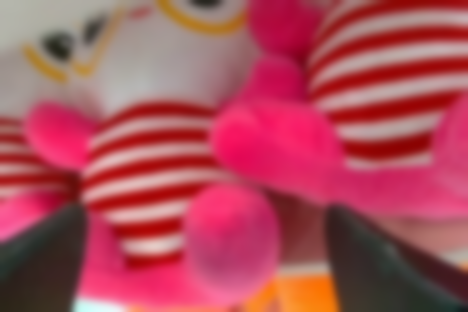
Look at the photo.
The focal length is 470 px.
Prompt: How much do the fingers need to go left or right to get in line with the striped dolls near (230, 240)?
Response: right: 0.9cm

